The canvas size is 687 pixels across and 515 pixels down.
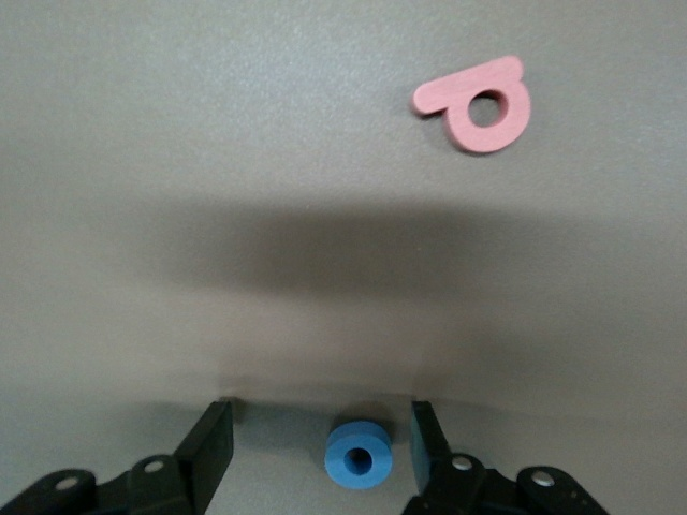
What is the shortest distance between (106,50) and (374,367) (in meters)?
0.133

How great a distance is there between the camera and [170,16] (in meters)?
0.122

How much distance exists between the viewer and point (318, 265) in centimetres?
14.1

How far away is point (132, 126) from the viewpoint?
12.9 cm

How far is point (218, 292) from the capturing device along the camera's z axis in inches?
5.62

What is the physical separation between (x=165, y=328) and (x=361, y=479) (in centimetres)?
9.0

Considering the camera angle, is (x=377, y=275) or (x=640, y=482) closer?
(x=377, y=275)

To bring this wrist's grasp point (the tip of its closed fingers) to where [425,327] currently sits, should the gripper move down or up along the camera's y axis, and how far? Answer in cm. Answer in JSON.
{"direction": "up", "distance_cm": 3.9}

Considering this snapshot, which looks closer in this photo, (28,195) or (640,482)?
(28,195)

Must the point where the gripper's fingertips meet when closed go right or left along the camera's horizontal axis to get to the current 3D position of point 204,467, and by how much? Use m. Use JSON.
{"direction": "left", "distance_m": 0.034}

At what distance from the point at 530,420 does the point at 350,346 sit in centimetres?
7.5

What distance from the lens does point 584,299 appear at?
0.473ft

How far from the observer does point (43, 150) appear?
5.16 inches

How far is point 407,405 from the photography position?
0.505 ft

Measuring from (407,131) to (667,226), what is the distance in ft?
0.307

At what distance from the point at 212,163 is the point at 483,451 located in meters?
0.144

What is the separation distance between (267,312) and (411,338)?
0.051 meters

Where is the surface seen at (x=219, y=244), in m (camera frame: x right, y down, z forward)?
(-0.042, -0.006, 0.139)

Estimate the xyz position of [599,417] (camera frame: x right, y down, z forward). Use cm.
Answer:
(9.5, 5.9, 15.6)

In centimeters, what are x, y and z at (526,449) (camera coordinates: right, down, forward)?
(6.9, 7.2, 15.9)

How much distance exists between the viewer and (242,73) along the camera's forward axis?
4.96 inches

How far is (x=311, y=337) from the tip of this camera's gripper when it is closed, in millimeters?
40

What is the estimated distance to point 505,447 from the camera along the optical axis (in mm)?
159

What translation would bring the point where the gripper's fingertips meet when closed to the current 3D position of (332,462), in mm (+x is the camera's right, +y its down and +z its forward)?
(5, 12, -11)

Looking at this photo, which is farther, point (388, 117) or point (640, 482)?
point (640, 482)
